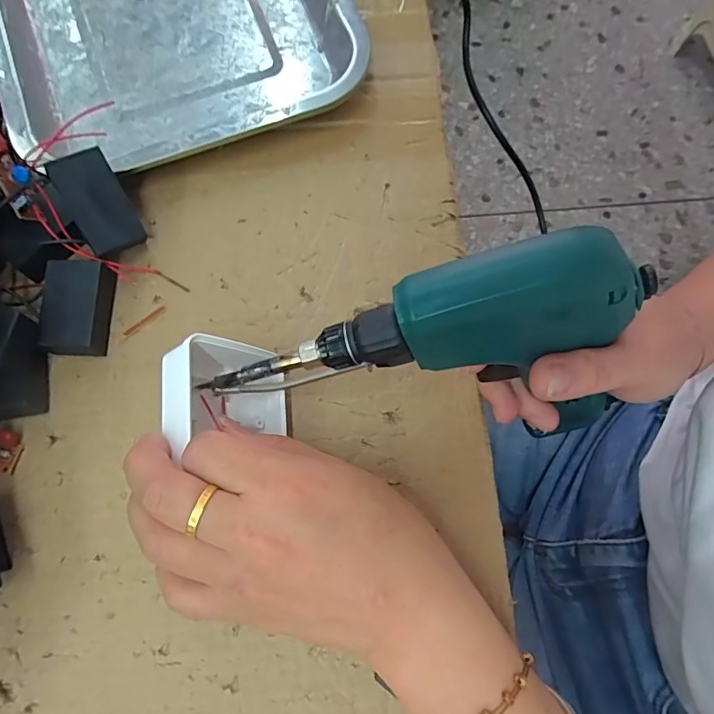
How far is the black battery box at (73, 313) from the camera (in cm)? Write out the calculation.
Edges: (77, 258), (77, 356)
Physical span ≈ 5.2 cm
Span in pixels = 356 − 258 = 98 px
Focal length ≈ 480 px
Depth = focal length × physical span / span in pixels = 480 × 5.2 / 98 = 25.5 cm
